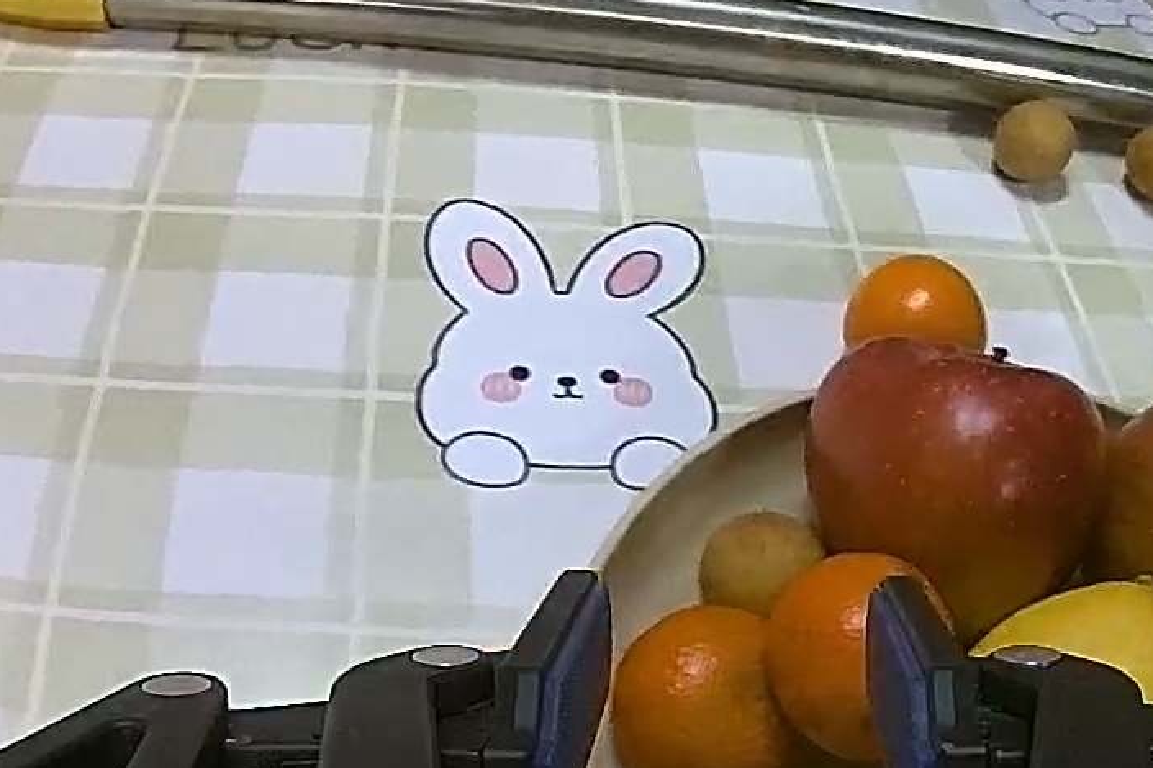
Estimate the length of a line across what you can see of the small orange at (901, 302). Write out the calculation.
True span ≈ 3.1 cm
Opposite edges: (849, 302), (981, 302)
Span in pixels = 981 - 849 = 132 px
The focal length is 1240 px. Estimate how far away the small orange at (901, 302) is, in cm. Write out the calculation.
Depth = focal length * true span / span in pixels = 1240 * 3.1 / 132 = 29.1 cm
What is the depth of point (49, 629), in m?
0.21
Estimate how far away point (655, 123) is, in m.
0.36
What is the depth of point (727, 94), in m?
0.38
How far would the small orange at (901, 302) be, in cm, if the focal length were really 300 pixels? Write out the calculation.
Depth = focal length * true span / span in pixels = 300 * 3.1 / 132 = 7.0 cm
